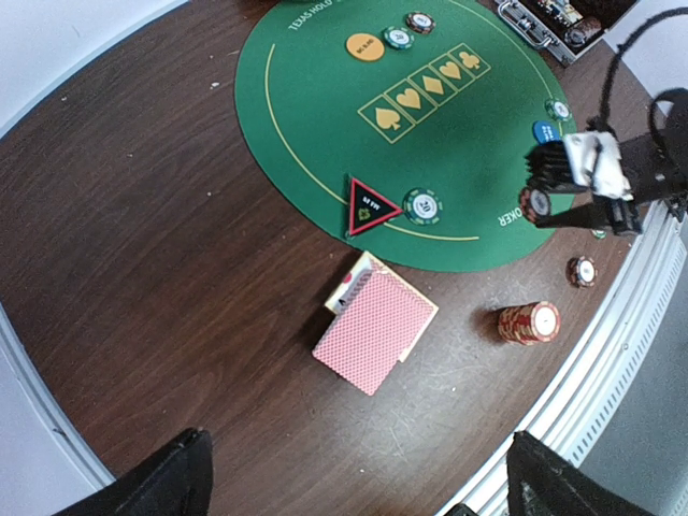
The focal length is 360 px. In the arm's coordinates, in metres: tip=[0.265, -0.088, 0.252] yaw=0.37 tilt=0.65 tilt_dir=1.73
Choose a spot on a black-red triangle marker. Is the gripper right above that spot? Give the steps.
Black-red triangle marker: pixel (371, 209)
Where the gripper would land: (315, 378)
Offset right in the picture ≈ 0.051 m
Offset up in the picture ≈ 0.165 m
Picture right, in the arm's axes = (cos(yaw), sin(yaw)) = (cos(0.37), sin(0.37)) = (0.932, 0.362)
Picture up, in the arm's axes = (-sin(yaw), cos(yaw)) = (-0.362, 0.932)
Move = offset right × picture right + offset up × picture up = 0.051 × (0.932, 0.362) + 0.165 × (-0.362, 0.932) = (-0.012, 0.172) m
Goal = tip + move = (0.265, -0.088) + (-0.012, 0.172) = (0.253, 0.084) m
Length of the move = √((-0.012)² + 0.172²) = 0.172 m
Lined up (within 0.02 m)? 0.172 ≥ 0.02, so no
